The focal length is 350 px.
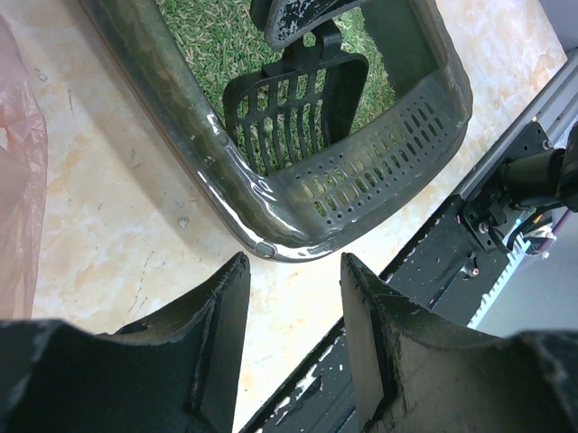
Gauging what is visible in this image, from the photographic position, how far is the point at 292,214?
0.238 meters

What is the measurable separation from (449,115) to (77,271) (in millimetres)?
322

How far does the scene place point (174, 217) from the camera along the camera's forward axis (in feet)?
0.932

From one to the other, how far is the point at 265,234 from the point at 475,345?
0.649ft

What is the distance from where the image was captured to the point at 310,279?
330 millimetres

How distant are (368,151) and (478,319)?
265mm

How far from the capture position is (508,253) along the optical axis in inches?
17.07

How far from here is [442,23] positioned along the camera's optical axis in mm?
302

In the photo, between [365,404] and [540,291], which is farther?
[540,291]

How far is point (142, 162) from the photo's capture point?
0.908 ft

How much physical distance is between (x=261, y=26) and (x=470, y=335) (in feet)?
0.571

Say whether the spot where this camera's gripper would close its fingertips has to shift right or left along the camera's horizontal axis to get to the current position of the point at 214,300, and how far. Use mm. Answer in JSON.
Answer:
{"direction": "left", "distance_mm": 22}

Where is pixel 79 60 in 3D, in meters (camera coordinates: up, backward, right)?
(0.118, -0.263, -0.161)

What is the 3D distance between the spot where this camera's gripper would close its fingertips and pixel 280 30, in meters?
0.111

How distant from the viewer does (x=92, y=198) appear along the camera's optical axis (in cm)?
26.1

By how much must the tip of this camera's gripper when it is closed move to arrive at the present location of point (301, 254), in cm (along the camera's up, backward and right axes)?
(-0.7, -10.0, 0.4)

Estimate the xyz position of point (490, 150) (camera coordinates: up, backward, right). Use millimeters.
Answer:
(85, -444, 250)

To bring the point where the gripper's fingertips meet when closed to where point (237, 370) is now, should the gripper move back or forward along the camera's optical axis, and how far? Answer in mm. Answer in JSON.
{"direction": "back", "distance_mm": 26}

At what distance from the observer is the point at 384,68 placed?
1.191ft

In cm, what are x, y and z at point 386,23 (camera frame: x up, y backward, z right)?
(18.6, -33.6, 9.0)

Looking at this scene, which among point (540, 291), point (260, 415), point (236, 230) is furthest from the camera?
point (540, 291)

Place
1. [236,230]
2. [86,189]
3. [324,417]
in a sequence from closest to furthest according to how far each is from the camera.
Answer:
[236,230] → [86,189] → [324,417]

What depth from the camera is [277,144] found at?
0.881ft

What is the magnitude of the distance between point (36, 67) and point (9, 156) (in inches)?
2.67

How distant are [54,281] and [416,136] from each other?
0.981 ft

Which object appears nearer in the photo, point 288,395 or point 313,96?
point 313,96

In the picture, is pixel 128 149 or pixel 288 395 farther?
pixel 288 395
